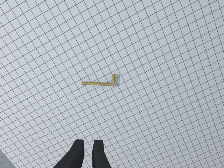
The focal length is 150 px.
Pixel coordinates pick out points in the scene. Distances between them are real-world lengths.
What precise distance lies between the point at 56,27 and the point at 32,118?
0.233 m

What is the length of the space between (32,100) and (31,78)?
2.27 inches

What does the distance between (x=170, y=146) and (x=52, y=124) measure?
0.325 meters

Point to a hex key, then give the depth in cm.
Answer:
[101, 83], 34.9 cm

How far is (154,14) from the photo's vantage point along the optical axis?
12.41 inches

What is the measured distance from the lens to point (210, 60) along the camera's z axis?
34.3 centimetres

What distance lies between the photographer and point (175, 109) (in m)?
0.376

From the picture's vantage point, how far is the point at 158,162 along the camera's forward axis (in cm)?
42.0

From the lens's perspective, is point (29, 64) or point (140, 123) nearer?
point (29, 64)

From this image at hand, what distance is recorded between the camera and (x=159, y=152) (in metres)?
0.412

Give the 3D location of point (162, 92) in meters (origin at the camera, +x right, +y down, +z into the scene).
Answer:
(0.124, 0.020, 0.363)

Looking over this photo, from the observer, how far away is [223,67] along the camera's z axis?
0.348 metres

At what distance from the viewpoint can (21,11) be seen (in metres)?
0.311

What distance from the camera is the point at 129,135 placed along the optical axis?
0.396 m

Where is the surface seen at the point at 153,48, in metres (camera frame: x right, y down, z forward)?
(0.094, -0.081, 0.334)

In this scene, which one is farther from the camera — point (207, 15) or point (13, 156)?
point (13, 156)

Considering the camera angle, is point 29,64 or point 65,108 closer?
point 29,64

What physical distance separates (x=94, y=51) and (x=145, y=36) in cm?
11.9
